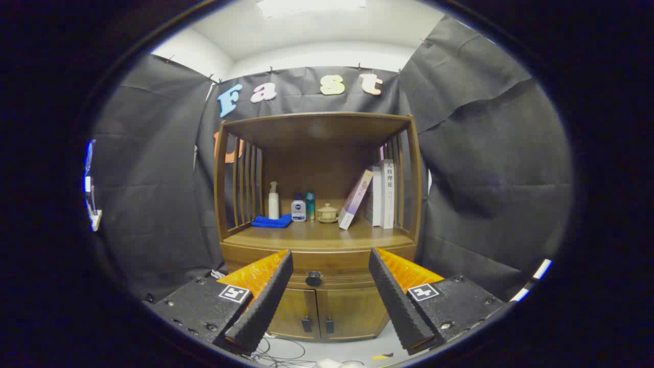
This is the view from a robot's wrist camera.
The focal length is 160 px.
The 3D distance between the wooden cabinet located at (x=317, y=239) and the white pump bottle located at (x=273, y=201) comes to 31.8 cm.
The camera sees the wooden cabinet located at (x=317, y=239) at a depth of 45.1 cm.
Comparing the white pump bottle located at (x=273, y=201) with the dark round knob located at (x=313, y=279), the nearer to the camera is the dark round knob.
